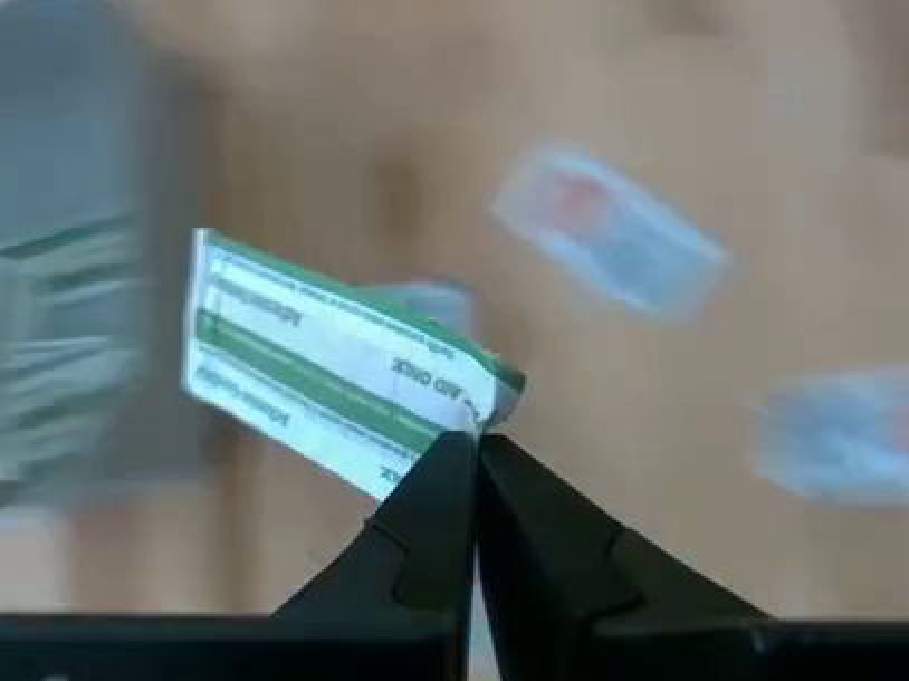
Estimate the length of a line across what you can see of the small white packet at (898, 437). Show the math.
Real span ~ 3.7 cm
Edge pixels: (896, 366), (901, 500)
Apparent span = sqrt((901 - 896)**2 + (500 - 366)**2) = 134 px
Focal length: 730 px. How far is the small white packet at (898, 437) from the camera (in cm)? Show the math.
Distance = focal length * real span / apparent span = 730 * 3.7 / 134 = 20.2 cm
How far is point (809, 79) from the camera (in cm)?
22.2
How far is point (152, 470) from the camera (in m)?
0.266
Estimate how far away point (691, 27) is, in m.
0.236
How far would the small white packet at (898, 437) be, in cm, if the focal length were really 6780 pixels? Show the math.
Distance = focal length * real span / apparent span = 6780 * 3.7 / 134 = 187.2 cm
